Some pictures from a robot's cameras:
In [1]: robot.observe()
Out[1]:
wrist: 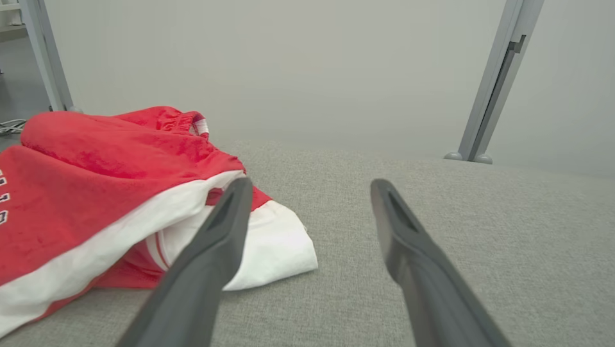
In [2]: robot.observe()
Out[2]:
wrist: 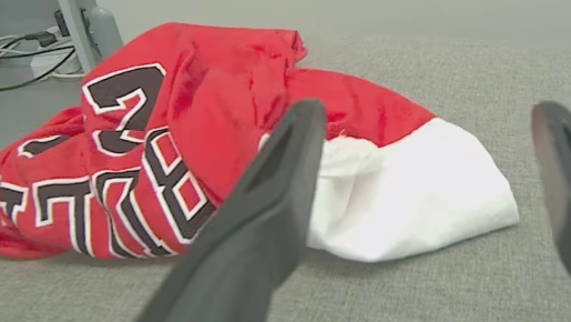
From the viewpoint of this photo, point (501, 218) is 9.2 inches away.
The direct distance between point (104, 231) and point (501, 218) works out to 7.1 inches.
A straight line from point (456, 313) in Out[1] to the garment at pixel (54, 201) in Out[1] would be 9.3 inches long.
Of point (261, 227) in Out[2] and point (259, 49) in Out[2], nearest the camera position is point (261, 227) in Out[2].
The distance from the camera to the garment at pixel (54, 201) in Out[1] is 8.0 inches.
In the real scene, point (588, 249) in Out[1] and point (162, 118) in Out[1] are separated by 17.7 inches, point to point.
